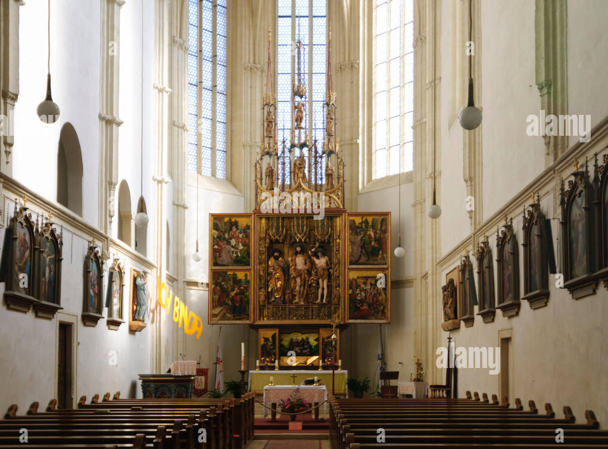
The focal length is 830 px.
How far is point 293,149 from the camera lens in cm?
2983

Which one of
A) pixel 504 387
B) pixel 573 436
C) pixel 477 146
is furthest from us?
pixel 477 146

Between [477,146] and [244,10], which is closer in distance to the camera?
[477,146]

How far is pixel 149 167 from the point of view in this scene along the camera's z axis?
25.0 meters

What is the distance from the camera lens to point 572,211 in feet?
38.3

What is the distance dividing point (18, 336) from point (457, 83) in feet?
47.4

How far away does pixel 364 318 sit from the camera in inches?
1098

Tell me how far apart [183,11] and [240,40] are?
417cm

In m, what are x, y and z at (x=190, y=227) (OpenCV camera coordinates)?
(-4.17, 0.10, 30.38)

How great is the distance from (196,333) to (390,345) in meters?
7.01

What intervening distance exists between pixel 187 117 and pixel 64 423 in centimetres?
2015

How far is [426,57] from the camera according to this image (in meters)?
28.2

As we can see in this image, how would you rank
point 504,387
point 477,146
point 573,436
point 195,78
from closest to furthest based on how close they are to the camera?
point 573,436, point 504,387, point 477,146, point 195,78

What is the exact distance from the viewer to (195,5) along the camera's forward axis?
105 ft

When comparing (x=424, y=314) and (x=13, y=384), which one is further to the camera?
(x=424, y=314)

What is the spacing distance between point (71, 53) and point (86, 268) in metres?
4.57

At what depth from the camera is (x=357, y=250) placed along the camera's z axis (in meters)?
28.3

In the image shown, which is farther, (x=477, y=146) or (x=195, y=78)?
(x=195, y=78)

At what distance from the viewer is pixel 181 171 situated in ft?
95.2

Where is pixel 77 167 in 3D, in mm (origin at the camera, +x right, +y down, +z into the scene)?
(-4950, -1257, 18006)

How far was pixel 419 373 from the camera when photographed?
2631cm

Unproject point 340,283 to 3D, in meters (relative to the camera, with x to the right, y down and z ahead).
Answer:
(1.26, 2.02, 28.14)

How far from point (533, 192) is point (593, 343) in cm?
354
